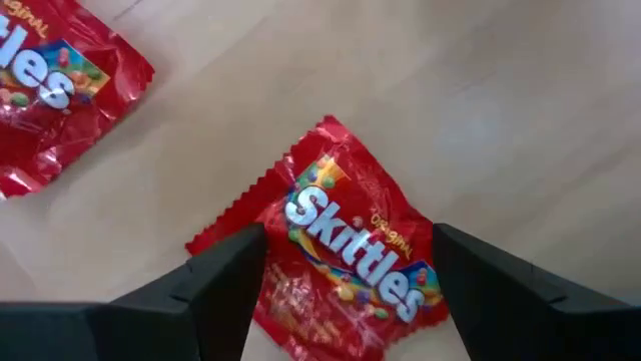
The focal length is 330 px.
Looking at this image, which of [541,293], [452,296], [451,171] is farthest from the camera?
[451,171]

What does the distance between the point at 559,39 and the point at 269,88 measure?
101 mm

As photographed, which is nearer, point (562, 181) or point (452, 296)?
point (452, 296)

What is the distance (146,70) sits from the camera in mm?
107

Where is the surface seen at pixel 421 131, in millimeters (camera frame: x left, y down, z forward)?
(-34, -18, 112)

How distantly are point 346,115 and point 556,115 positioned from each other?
73mm

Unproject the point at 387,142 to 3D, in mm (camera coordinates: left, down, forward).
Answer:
(-22, -14, 112)

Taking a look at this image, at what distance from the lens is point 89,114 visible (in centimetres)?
10.7

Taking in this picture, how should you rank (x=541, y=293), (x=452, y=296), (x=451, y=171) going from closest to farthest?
(x=541, y=293) → (x=452, y=296) → (x=451, y=171)

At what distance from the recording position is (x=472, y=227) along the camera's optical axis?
0.376ft

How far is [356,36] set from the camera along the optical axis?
0.110m

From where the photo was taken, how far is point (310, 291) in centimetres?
10.8

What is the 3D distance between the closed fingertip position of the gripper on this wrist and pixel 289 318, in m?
0.034

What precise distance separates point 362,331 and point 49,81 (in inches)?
5.11

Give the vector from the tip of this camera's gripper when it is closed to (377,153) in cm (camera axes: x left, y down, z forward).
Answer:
(-0.9, -2.9, 0.3)

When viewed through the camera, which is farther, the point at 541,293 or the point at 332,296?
the point at 332,296

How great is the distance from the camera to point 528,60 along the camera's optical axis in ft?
0.362

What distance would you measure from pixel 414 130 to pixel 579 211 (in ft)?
0.217

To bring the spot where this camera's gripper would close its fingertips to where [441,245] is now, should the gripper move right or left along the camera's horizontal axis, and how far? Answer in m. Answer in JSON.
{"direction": "right", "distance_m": 0.026}

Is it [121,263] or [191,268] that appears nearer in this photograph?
[191,268]

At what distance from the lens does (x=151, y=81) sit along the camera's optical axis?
0.110 metres

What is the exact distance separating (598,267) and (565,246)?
0.015m

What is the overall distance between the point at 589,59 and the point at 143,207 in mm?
163

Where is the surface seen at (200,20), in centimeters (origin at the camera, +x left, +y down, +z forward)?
(4.1, -5.5, 10.9)

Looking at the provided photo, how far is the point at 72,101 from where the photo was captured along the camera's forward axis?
0.342 feet

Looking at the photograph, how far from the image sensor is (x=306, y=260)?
106 mm

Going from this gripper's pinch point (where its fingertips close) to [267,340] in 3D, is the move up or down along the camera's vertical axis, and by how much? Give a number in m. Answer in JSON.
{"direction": "down", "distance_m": 0.038}
